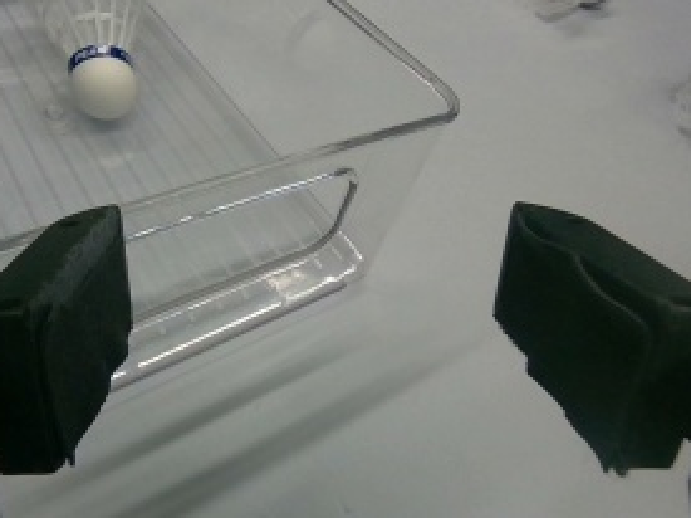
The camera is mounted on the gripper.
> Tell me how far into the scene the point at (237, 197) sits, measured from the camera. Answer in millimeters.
122
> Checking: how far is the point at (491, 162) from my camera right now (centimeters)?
28.3
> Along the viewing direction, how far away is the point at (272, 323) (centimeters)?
18.6
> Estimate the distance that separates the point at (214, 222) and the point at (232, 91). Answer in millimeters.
89
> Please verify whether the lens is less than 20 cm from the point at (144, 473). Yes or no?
Yes.
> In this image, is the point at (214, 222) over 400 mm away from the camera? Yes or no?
No.
